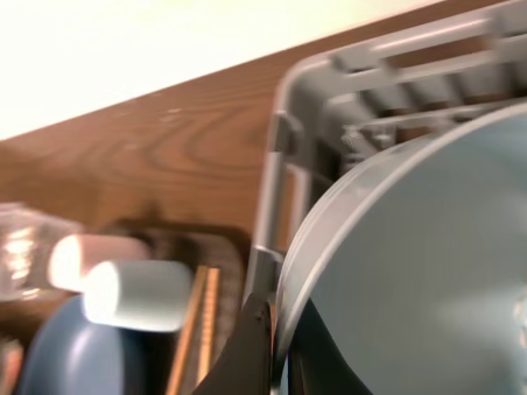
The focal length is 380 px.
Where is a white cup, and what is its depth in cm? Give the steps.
Pixel: (136, 290)
Edges: (84, 291), (188, 298)
Size in pixels = √((188 - 84)² + (298 - 291)²) = 104 px
Real size ≈ 9.7 cm
Distance from the camera = focal length · real size / size in pixels = 380 · 9.7 / 104 = 35.4 cm
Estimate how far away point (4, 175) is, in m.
0.876
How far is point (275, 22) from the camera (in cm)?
38.8
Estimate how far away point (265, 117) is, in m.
0.416
